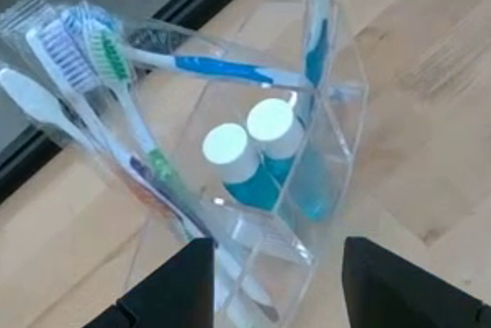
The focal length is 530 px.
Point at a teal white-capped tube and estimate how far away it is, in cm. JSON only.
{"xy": [228, 150], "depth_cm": 24.0}
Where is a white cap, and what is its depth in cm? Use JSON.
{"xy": [275, 127], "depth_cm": 23.8}
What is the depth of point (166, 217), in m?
0.26
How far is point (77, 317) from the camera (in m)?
0.35
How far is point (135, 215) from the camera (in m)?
0.37
